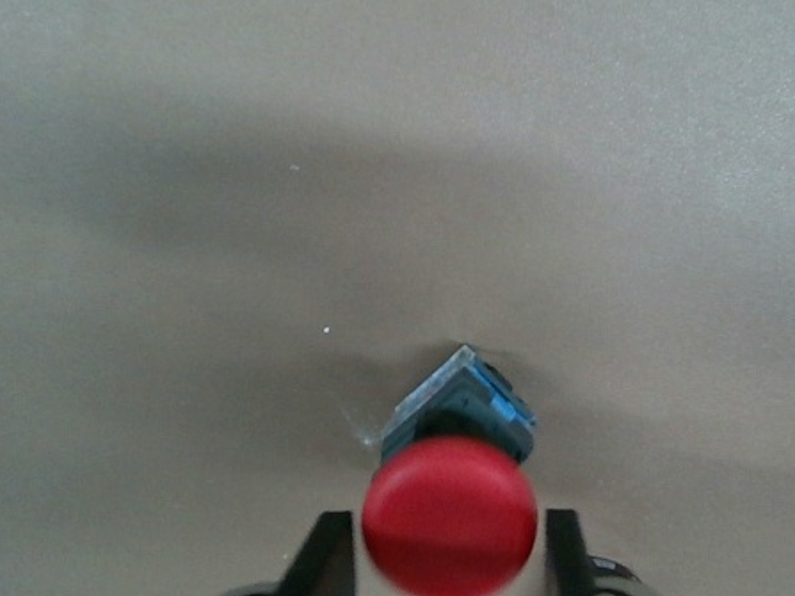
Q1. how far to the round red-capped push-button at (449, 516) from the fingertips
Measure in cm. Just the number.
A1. 2.4

